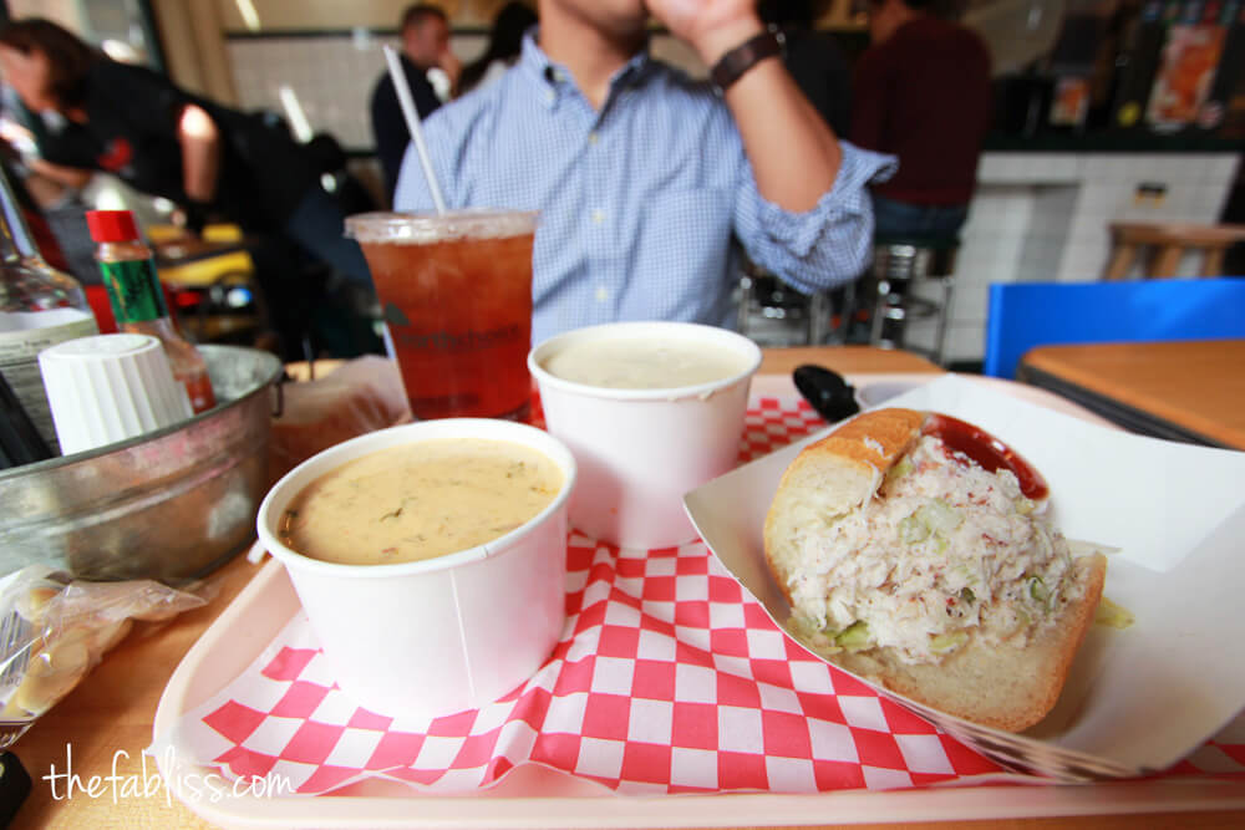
(1) Estimate the distance from the camera to the white drinking straw at <413, 125>. I need it in m.
Solution: ~0.357 metres
(2) Measured from the camera, is the second white paper cup at <645, 434> farther than the white paper soup cup at <433, 597>?
Solution: yes
(3) What's the distance between the point at <441, 592> and the second white paper cup at <645, 434>, in m?
Solution: ~0.110 metres
